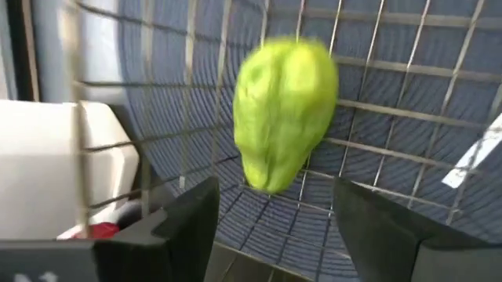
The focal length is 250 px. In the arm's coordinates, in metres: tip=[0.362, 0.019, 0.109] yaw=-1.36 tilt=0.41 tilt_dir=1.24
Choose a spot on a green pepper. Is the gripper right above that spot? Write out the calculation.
Green pepper: pixel (284, 113)
Going straight down, the gripper lands at: (297, 164)
Gap right in the image ≈ -0.005 m
Gap up in the image ≈ 0.031 m
Image right, in the arm's axes = (cos(yaw), sin(yaw)) = (cos(-1.36), sin(-1.36)) = (0.209, -0.978)
Image up, in the arm's axes = (-sin(yaw), cos(yaw)) = (0.978, 0.209)
Move = gap right × image right + gap up × image up = -0.005 × (0.209, -0.978) + 0.031 × (0.978, 0.209) = (0.029, 0.011) m
New position = tip + move = (0.362, 0.019) + (0.029, 0.011) = (0.391, 0.030) m
Length of the move = √(0.029² + 0.011²) = 0.031 m
Lined up (within 0.02 m)? 0.031 ≥ 0.02, so no
